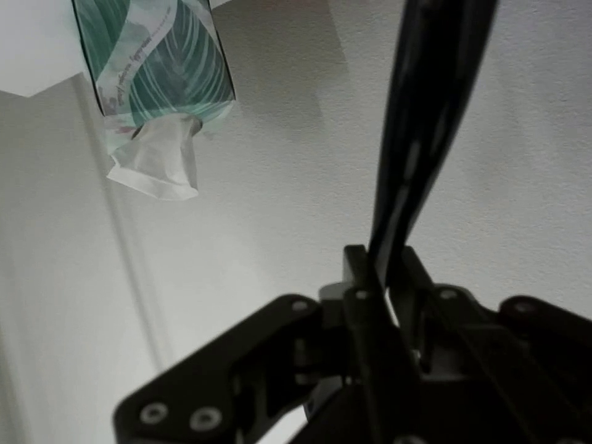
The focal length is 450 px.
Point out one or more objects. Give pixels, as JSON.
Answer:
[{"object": "spoon", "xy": [424, 110]}]

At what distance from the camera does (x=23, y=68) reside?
1.705 ft

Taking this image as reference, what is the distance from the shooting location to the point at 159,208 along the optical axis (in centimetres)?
74.3

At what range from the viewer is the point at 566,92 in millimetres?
562

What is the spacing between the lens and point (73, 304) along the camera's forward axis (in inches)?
31.74

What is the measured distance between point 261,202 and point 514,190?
1.156ft

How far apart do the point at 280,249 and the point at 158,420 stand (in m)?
0.602

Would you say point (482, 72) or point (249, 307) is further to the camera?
point (249, 307)

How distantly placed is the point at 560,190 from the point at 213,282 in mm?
509

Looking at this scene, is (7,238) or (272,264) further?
(7,238)

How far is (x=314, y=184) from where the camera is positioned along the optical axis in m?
0.663

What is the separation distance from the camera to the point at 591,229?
0.561m

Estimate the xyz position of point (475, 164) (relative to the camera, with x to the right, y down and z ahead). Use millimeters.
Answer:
(238, -77, 599)

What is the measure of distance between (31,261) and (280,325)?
0.869 m

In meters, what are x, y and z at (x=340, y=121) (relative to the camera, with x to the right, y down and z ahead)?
(0.064, -0.144, 0.647)

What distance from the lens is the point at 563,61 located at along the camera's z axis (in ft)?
1.842

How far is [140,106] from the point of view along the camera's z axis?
0.374m

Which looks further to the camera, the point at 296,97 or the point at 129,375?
the point at 129,375
